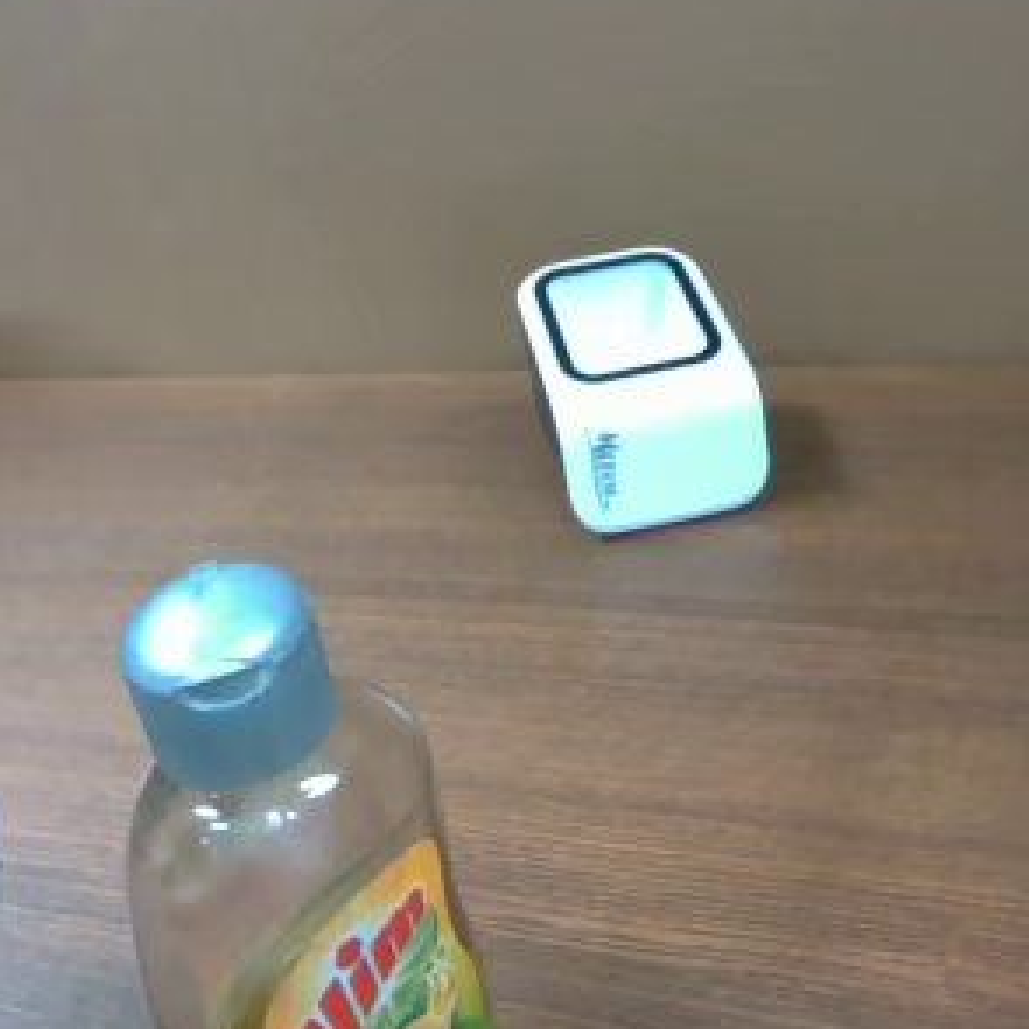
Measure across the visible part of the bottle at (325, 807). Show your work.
True span ~ 5.2 cm
Edge pixels: (132, 855), (431, 782)
Span in pixels = sqrt((431 - 132)**2 + (855 - 782)**2) = 308 px
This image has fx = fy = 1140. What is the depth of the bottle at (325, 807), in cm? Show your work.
Depth = focal length * true span / span in pixels = 1140 * 5.2 / 308 = 19.2 cm
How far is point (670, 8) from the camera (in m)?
0.562
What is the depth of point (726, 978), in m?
0.294
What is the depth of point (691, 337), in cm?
51.3
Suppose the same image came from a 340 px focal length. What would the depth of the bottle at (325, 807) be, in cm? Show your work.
Depth = focal length * true span / span in pixels = 340 * 5.2 / 308 = 5.7 cm
